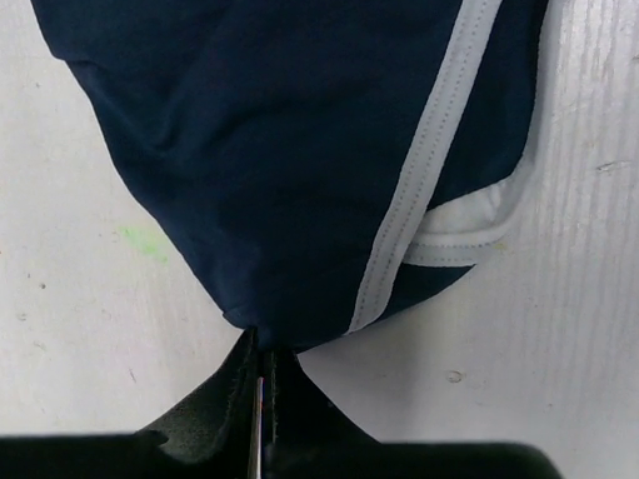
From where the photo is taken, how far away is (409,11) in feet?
0.367

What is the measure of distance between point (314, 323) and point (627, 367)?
8.3cm

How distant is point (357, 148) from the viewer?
12.2 cm

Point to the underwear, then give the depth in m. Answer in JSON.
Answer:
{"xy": [288, 111], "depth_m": 0.121}

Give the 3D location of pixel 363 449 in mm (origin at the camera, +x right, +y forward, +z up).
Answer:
(3, 33, -15)

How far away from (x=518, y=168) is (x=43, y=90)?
142 millimetres

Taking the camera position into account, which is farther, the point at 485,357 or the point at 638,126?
the point at 485,357

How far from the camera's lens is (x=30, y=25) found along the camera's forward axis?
14.6 cm

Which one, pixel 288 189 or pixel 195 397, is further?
pixel 288 189

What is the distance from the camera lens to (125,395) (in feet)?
0.572

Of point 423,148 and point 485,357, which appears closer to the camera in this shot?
point 423,148

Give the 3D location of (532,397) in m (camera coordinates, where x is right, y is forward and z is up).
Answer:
(0.060, 0.138, -0.044)

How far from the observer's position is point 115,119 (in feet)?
0.439

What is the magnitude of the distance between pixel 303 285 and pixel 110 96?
0.074 meters

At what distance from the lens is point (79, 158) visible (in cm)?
15.3

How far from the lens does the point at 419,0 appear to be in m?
0.111

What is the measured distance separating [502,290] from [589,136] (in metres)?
0.043

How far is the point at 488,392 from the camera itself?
0.141 meters
